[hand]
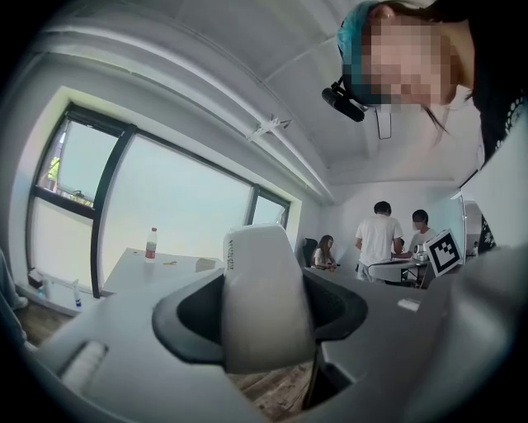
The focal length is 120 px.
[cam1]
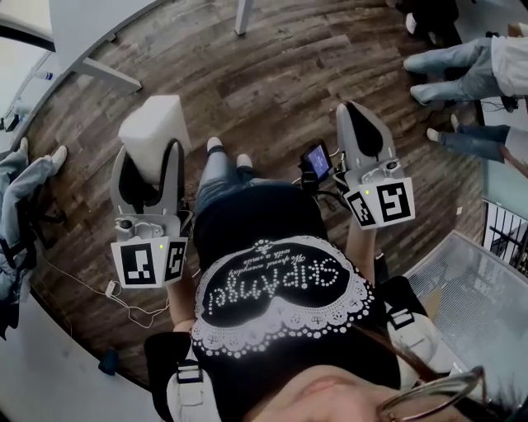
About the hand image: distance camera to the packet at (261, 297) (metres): 0.08
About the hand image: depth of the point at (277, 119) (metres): 0.87
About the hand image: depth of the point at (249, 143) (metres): 1.31
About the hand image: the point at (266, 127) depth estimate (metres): 0.97
